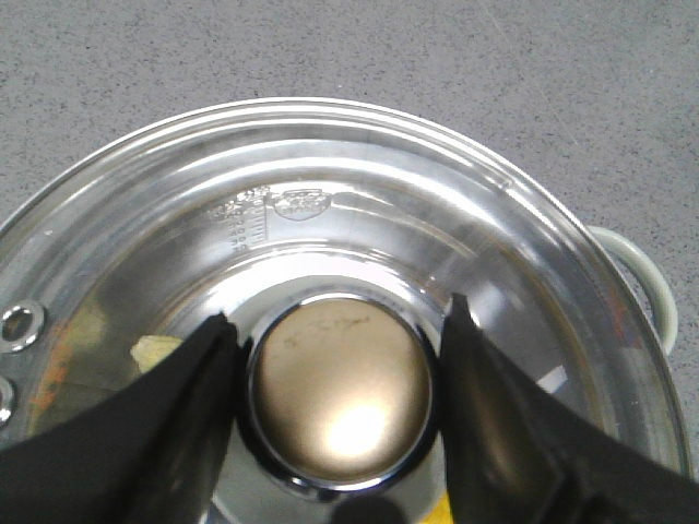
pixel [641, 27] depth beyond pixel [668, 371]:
30.3 centimetres
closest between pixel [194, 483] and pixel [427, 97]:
Pixel [194, 483]
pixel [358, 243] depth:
26.2 centimetres
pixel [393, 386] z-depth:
10.8 centimetres
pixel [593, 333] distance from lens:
21.0 centimetres
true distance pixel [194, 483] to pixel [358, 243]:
17.8 centimetres
